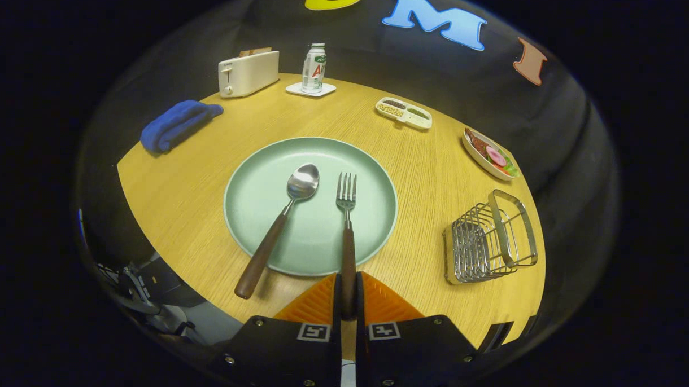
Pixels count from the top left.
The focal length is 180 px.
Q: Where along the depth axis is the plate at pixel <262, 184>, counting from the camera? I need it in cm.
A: 22.8 centimeters, roughly.
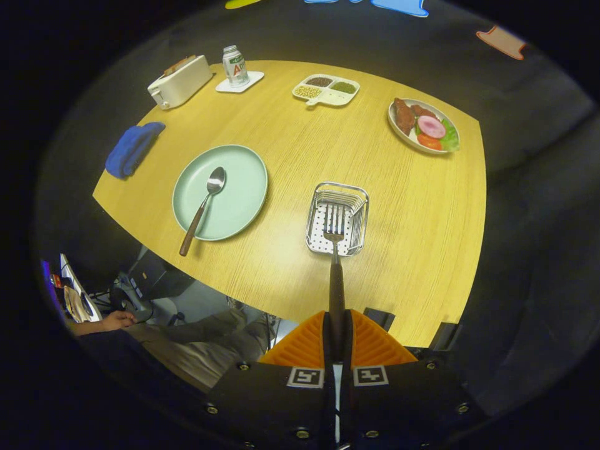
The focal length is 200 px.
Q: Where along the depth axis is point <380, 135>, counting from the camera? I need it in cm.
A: 39.5 centimeters, roughly.
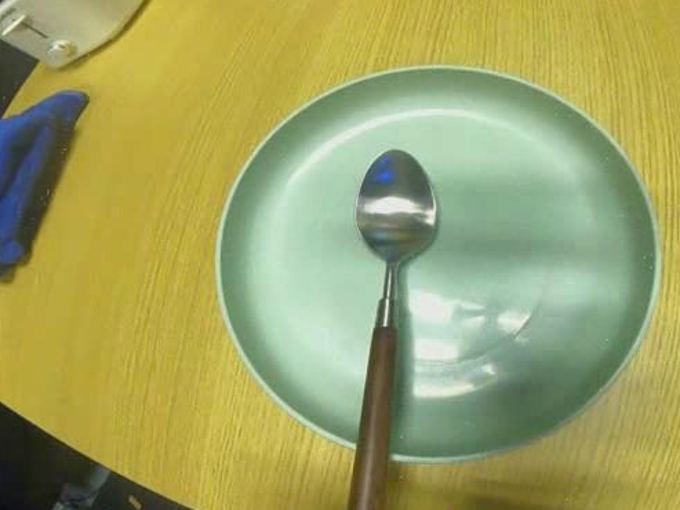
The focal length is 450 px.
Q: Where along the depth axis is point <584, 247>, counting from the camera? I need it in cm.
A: 18.8 centimeters, roughly.
